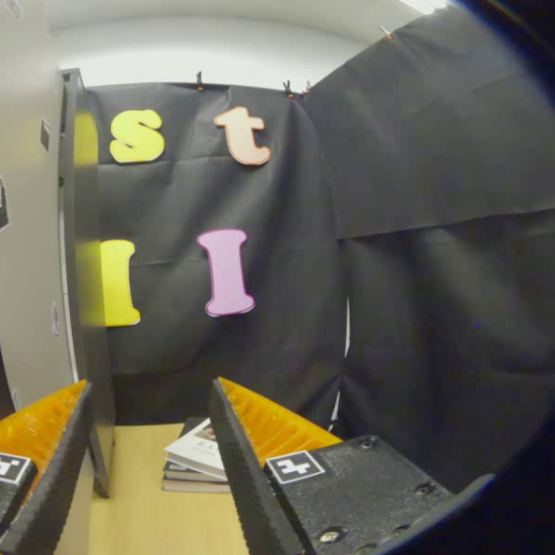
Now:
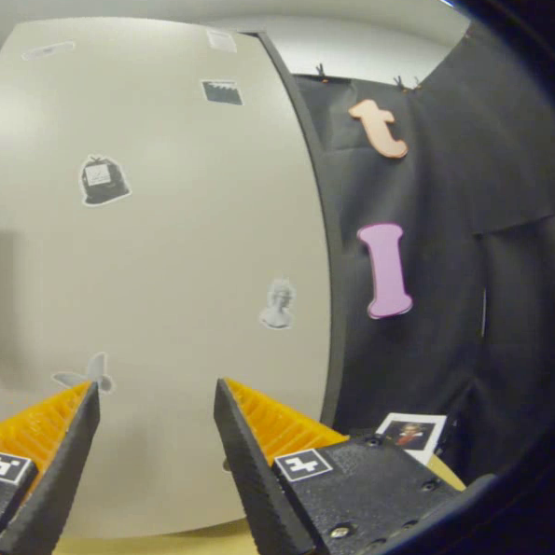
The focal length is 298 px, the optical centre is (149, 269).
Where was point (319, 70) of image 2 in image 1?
[197, 77]
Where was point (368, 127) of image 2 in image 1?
[231, 135]
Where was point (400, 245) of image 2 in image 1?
[242, 250]
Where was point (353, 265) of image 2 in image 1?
[195, 267]
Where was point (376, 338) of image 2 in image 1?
[216, 335]
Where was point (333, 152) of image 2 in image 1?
[188, 160]
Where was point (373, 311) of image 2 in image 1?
[211, 309]
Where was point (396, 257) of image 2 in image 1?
[237, 261]
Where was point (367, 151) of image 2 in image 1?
[224, 159]
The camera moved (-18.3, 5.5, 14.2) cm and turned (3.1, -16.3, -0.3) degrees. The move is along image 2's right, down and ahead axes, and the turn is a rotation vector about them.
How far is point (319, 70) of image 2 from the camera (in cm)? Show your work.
In image 1: (197, 77)
Lens distortion: too large to triangulate
Estimated depth ≈ 74.5 cm
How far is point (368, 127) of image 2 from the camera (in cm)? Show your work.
In image 1: (231, 135)
Lens distortion: too large to triangulate
Estimated depth ≈ 66.9 cm
